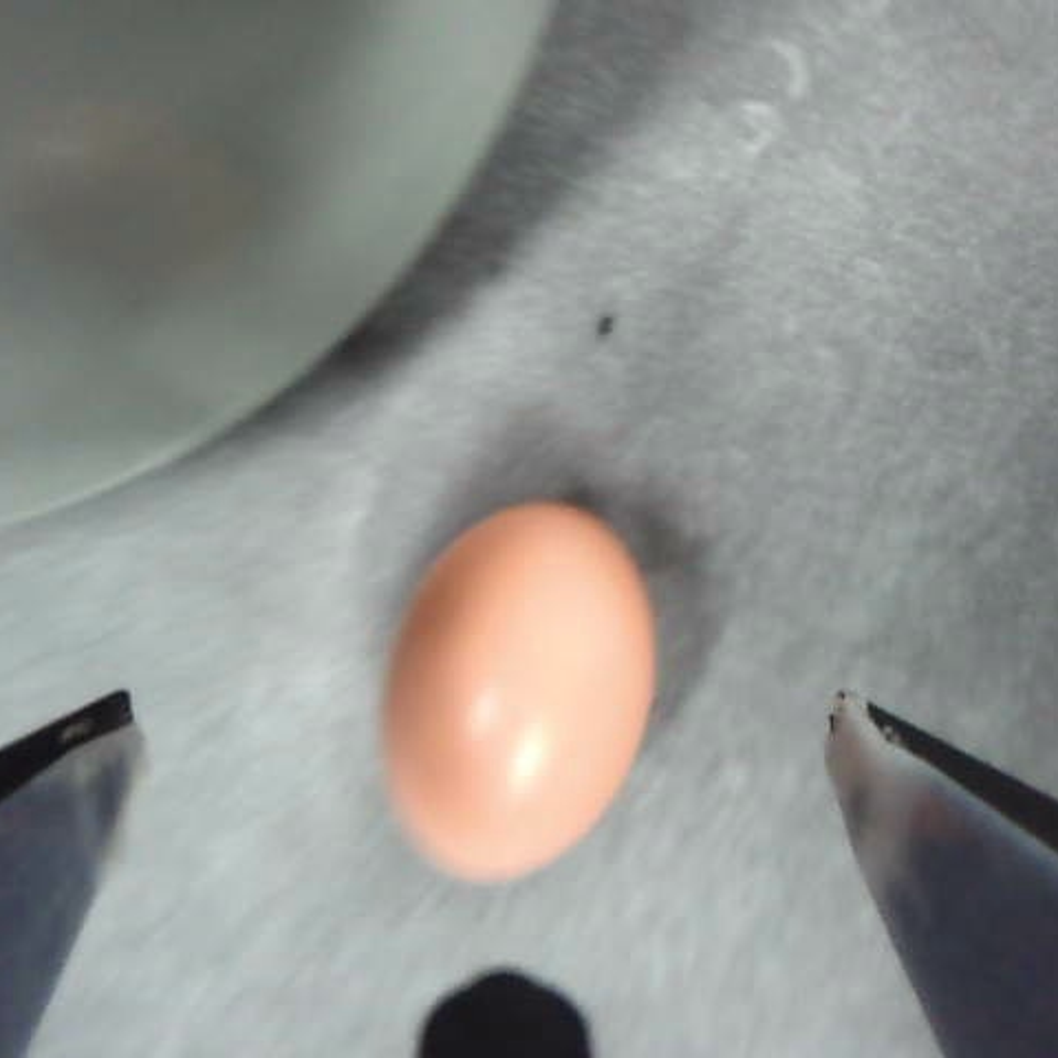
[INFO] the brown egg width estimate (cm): 4
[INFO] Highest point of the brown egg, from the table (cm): 3
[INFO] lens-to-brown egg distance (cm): 15
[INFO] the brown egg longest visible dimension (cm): 6
